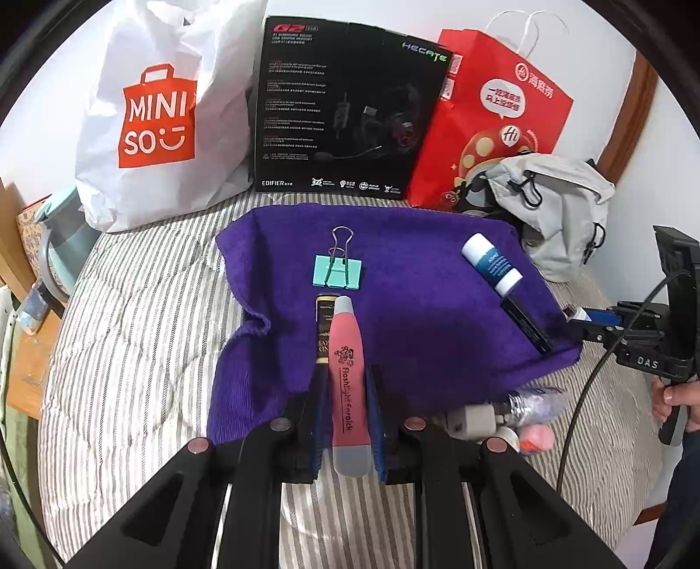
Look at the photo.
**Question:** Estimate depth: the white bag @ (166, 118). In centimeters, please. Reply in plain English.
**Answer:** The white bag @ (166, 118) has a depth from the camera of 15.7 centimeters.

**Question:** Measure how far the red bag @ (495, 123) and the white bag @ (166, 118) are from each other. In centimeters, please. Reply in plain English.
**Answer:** The direct distance between the red bag @ (495, 123) and the white bag @ (166, 118) works out to 37.0 centimeters.

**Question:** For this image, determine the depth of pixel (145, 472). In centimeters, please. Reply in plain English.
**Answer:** The distance between the lens and pixel (145, 472) is 12.4 centimeters.

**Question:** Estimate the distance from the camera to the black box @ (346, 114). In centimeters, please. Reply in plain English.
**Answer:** The black box @ (346, 114) sits 25.5 centimeters from the camera.

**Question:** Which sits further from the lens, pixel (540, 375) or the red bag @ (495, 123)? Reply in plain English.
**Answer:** From the camera's viewpoint, the farther of the red bag @ (495, 123) and pixel (540, 375) is the red bag @ (495, 123).

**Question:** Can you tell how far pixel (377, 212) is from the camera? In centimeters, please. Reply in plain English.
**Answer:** Seen from the camera, pixel (377, 212) lies at a depth of 27.7 centimeters.

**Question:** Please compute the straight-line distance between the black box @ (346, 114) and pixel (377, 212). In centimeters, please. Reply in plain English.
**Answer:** The distance of the black box @ (346, 114) from pixel (377, 212) is about 12.7 centimeters.

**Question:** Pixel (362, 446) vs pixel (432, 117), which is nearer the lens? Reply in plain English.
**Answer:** Between pixel (362, 446) and pixel (432, 117), the one more in the foreground is pixel (362, 446).

